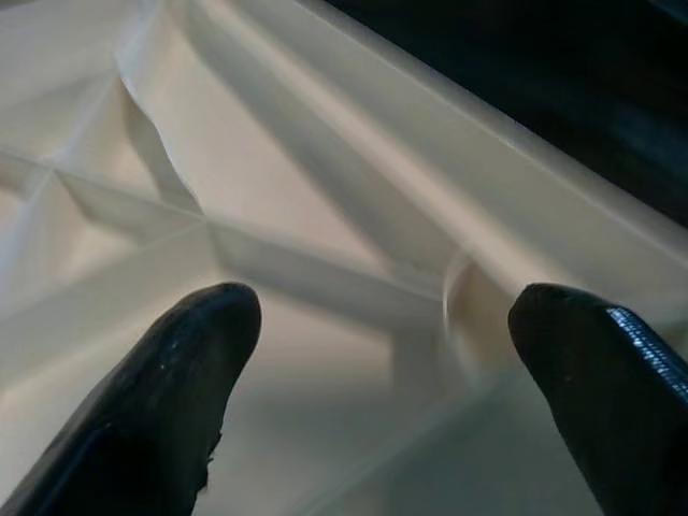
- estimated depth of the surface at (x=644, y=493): 6 centimetres
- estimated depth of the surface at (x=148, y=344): 7 centimetres
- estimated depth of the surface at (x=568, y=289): 8 centimetres
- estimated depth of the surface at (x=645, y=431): 6 centimetres
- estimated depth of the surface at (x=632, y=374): 6 centimetres
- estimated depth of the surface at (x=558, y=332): 8 centimetres
